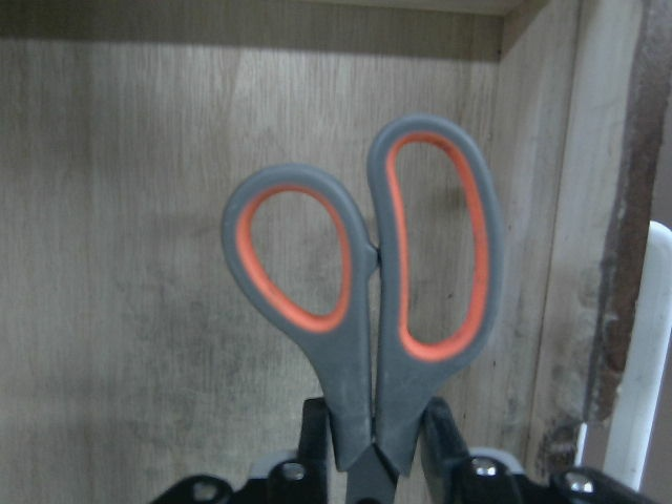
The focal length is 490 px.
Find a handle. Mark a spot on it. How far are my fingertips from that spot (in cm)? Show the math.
Where the fingertips would meet: at (374, 429), depth ≈ 16.0 cm
Handle: at (421, 364), depth ≈ 14.4 cm
Ahead = object depth - fingertip depth = 14.4 - 16.0 = -1.6 cm
Right of the fingertips ≈ 1.3 cm
Down from the fingertips ≈ -2.5 cm
Total distance = sqrt(ahead^2 + right^2 + down^2) = sqrt((-1.6)^2 + 1.3^2 + (-2.5)^2) = 3.2 cm
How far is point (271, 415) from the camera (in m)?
0.21
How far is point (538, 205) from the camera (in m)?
0.17
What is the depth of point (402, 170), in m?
0.19
